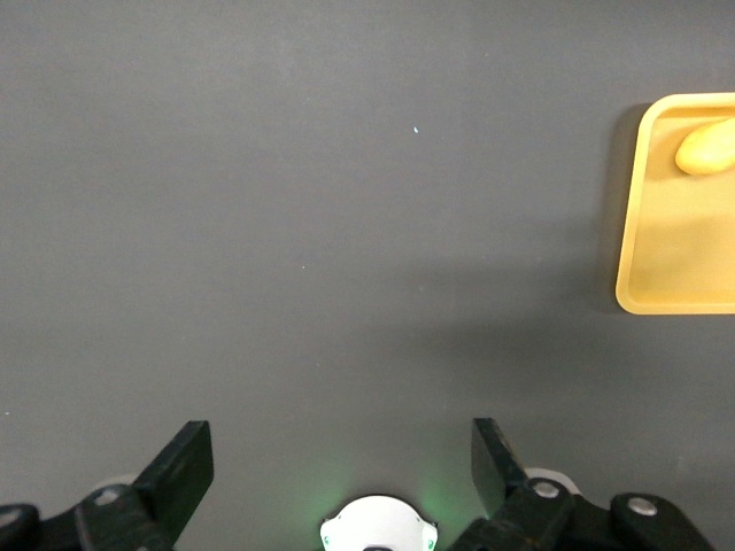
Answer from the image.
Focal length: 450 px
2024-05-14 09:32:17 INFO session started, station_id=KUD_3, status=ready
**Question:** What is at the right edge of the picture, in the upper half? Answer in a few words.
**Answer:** A yellow tray, partly cut off

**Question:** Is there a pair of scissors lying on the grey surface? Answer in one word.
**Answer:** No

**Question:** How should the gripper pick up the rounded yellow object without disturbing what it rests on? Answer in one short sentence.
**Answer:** Lower the open fingers around it from above, close them gently, and lift it straight up.

**Question:** i need the depth for the tray at (643,247)
(in centimetres) No need to be exact. Reply in plain English.
**Answer:** Measured from the camera, the tray at (643,247) is 56 centimetres away.

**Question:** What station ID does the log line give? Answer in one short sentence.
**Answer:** The station ID is KUD_3.

**Question:** Who's closer to the camera, point (706,121) or point (331,504)? Reply in plain English.
**Answer:** Of point (706,121) and point (331,504), the shallower in depth is point (706,121).

**Question:** is the camera less than 80 centimetres away from point (110,46)
Yes or no?
**Answer:** yes

**Question:** Checking: how far is point (558,366) from my camera right now (centimetres)? No need to be exact. Reply in plain English.
**Answer:** The image puts point (558,366) at a depth of 62 centimetres.

